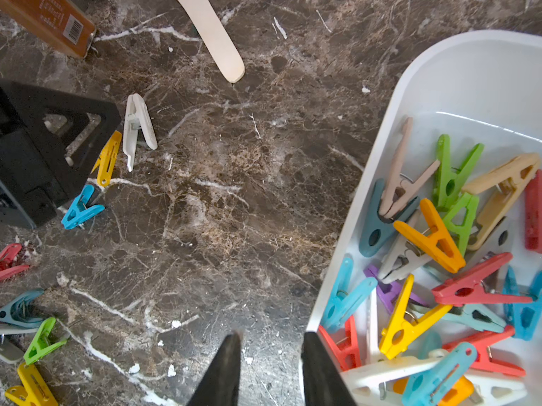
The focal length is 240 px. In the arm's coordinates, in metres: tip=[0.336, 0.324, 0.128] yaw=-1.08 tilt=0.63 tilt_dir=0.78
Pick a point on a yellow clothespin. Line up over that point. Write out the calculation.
Yellow clothespin: at (32, 395)
Spot straight below the gripper: (298, 293)
Error right in the image ~ -0.259 m
Error up in the image ~ -0.097 m
Image right, in the arm's axes = (cos(yaw), sin(yaw)) = (cos(-1.08), sin(-1.08)) = (0.471, -0.882)
Image up, in the arm's axes = (-sin(yaw), cos(yaw)) = (0.882, 0.471)
Move = error right * image right + error up * image up = -0.259 * (0.471, -0.882) + (-0.097) * (0.882, 0.471) = (-0.208, 0.183) m
Goal = tip + move = (0.336, 0.324) + (-0.208, 0.183) = (0.128, 0.507) m
Distance to move = sqrt((-0.208)**2 + 0.183**2) = 0.277 m
Lined up already (within 0.02 m)? 0.277 >= 0.02, so no
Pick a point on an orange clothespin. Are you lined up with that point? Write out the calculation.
Orange clothespin: at (447, 255)
Spot straight below the gripper: (298, 293)
Error right in the image ~ 0.107 m
Error up in the image ~ 0.032 m
Image right, in the arm's axes = (cos(yaw), sin(yaw)) = (cos(-1.08), sin(-1.08)) = (0.471, -0.882)
Image up, in the arm's axes = (-sin(yaw), cos(yaw)) = (0.882, 0.471)
Move = error right * image right + error up * image up = 0.107 * (0.471, -0.882) + 0.032 * (0.882, 0.471) = (0.079, -0.079) m
Goal = tip + move = (0.336, 0.324) + (0.079, -0.079) = (0.415, 0.245) m
Distance to move = sqrt(0.079**2 + (-0.079)**2) = 0.112 m
Lined up (within 0.02 m)? 0.112 >= 0.02, so no
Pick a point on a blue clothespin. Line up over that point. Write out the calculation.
Blue clothespin: at (79, 213)
Spot straight below the gripper: (298, 293)
Error right in the image ~ -0.224 m
Error up in the image ~ 0.070 m
Image right, in the arm's axes = (cos(yaw), sin(yaw)) = (cos(-1.08), sin(-1.08)) = (0.471, -0.882)
Image up, in the arm's axes = (-sin(yaw), cos(yaw)) = (0.882, 0.471)
Move = error right * image right + error up * image up = -0.224 * (0.471, -0.882) + 0.070 * (0.882, 0.471) = (-0.044, 0.231) m
Goal = tip + move = (0.336, 0.324) + (-0.044, 0.231) = (0.292, 0.555) m
Distance to move = sqrt((-0.044)**2 + 0.231**2) = 0.235 m
Lined up already (within 0.02 m)? 0.235 >= 0.02, so no
